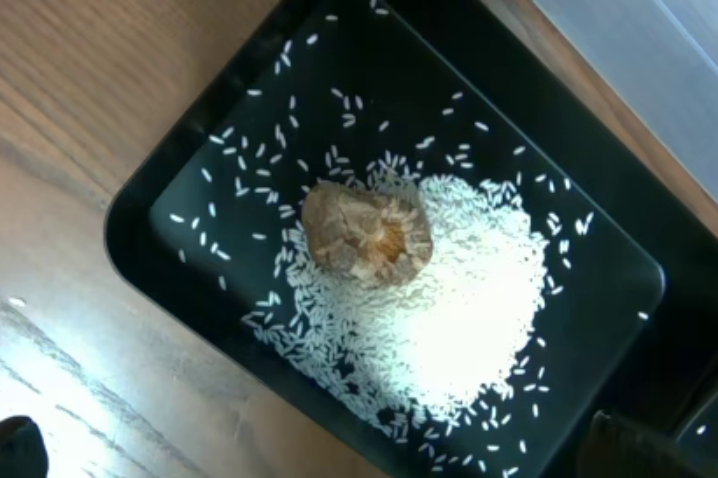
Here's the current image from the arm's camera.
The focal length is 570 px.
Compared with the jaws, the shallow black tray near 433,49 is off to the right.
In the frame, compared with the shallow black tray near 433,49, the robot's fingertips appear lower.
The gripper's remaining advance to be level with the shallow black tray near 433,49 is 225 millimeters.
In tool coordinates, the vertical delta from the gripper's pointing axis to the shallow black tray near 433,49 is 34 millimeters up.
